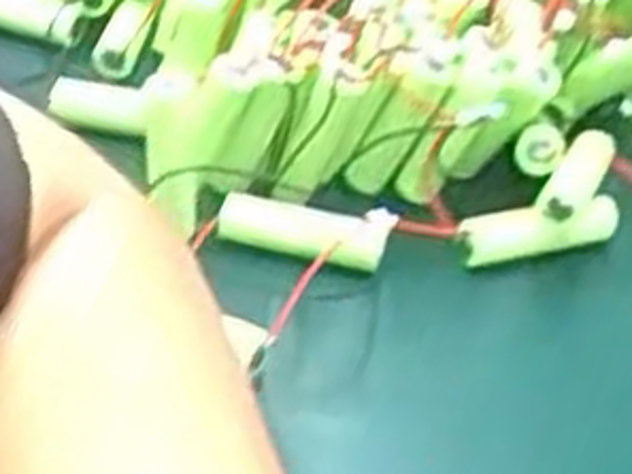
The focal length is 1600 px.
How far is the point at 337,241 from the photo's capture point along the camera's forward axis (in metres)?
0.459

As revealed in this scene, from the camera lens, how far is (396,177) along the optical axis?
19.75 inches

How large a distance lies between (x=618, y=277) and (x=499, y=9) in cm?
9.4

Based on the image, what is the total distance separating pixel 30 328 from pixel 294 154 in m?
0.203

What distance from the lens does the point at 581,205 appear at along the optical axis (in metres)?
0.493

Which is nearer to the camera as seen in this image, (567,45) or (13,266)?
(13,266)

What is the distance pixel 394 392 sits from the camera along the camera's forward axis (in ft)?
1.469

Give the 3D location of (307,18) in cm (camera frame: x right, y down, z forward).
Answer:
(-0.3, -6.8, 49.8)

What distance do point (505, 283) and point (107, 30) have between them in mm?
165

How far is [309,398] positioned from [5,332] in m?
0.167

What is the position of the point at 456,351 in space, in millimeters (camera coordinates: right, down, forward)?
(40, 33, 461)

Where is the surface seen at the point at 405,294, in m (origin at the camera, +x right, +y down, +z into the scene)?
(0.027, 0.017, 0.476)

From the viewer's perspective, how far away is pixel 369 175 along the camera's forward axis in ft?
1.632

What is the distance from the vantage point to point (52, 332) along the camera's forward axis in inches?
11.68

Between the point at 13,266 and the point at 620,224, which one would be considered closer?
the point at 13,266

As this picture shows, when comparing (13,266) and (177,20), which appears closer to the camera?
(13,266)

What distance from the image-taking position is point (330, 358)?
0.457 meters

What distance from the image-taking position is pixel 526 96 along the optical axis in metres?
0.495

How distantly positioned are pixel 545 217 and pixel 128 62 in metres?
0.159

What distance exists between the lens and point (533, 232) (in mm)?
483

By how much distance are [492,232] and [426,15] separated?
0.076 m
